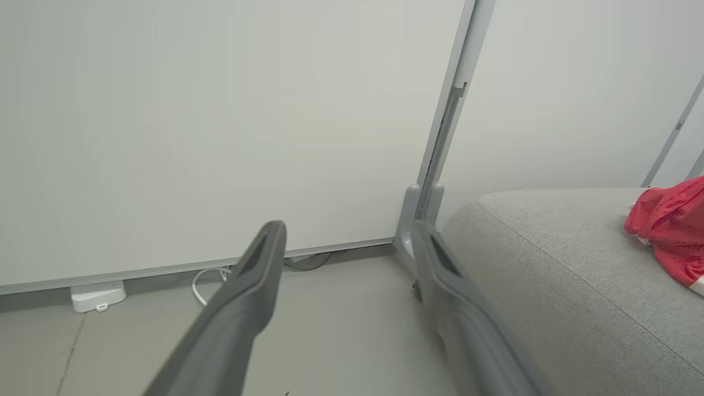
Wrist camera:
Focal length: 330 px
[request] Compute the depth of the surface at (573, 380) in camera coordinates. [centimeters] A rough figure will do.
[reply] 38
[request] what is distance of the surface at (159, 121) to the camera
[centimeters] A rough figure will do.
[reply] 57
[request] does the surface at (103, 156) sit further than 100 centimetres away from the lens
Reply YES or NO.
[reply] NO
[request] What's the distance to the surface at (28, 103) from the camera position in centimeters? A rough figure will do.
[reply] 48
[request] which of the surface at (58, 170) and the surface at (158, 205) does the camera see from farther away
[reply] surface at (158, 205)
